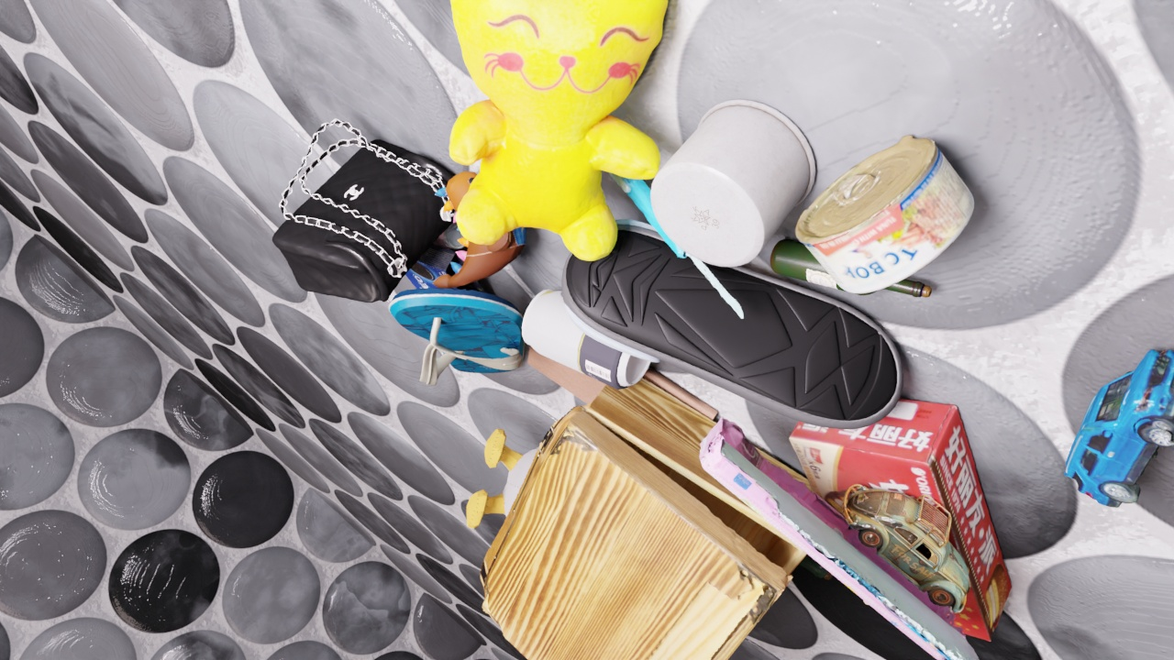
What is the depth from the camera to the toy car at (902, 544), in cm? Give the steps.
Opposite edges: (850, 486), (970, 587)
True size across the line of sight ~ 11.1 cm
Apparent size = sqrt((970 - 850)**2 + (587 - 486)**2) = 157 px
Focal length ~ 840 px
Distance = focal length * true size / apparent size = 840 * 11.1 / 157 = 59.4 cm
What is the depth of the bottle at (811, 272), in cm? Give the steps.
Opposite edges: (774, 245), (928, 296)
True size across the line of sight ~ 10.7 cm
Apparent size = sqrt((928 - 774)**2 + (296 - 245)**2) = 162 px
Distance = focal length * true size / apparent size = 840 * 10.7 / 162 = 55.5 cm
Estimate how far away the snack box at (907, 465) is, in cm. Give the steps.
Opposite edges: (901, 400), (973, 637)
True size across the line of sight ~ 20.2 cm
Apparent size = sqrt((973 - 901)**2 + (637 - 400)**2) = 248 px
Distance = focal length * true size / apparent size = 840 * 20.2 / 248 = 68.4 cm
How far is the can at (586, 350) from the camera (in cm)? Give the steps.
Opposite edges: (529, 303), (634, 384)
True size across the line of sight ~ 12.4 cm
Apparent size = sqrt((634 - 529)**2 + (384 - 303)**2) = 133 px
Distance = focal length * true size / apparent size = 840 * 12.4 / 133 = 78.3 cm
